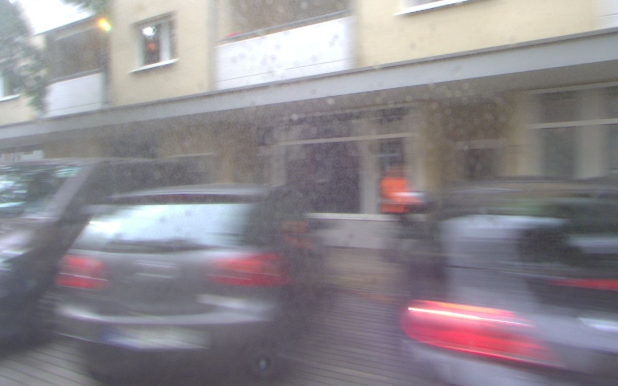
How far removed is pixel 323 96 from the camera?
9.06 meters

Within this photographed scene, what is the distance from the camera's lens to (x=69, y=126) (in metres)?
13.9

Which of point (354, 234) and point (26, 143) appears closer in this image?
point (354, 234)

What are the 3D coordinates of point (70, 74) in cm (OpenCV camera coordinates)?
(-856, -410, 1786)

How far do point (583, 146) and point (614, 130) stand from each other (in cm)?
51

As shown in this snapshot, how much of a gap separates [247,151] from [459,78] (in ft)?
22.2

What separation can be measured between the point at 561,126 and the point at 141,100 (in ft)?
36.9

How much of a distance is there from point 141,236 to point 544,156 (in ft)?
23.0

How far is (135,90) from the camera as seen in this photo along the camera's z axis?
1449 centimetres

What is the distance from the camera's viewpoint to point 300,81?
935cm

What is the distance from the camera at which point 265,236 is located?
3481mm

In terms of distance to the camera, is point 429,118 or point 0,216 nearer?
point 0,216

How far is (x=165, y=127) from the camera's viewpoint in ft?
45.2

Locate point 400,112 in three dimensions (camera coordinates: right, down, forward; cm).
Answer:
(209, -176, 1090)

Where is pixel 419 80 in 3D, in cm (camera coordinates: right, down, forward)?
(186, -181, 799)

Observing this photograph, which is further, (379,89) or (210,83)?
(210,83)

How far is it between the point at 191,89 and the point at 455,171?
287 inches

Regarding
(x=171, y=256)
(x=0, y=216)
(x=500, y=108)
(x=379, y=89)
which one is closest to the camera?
(x=171, y=256)

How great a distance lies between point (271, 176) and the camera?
12.9 meters

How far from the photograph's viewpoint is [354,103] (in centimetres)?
995

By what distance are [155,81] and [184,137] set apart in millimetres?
1943

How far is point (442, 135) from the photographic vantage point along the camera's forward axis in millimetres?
9797

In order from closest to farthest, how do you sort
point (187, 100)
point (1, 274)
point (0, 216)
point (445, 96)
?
point (1, 274) < point (0, 216) < point (445, 96) < point (187, 100)
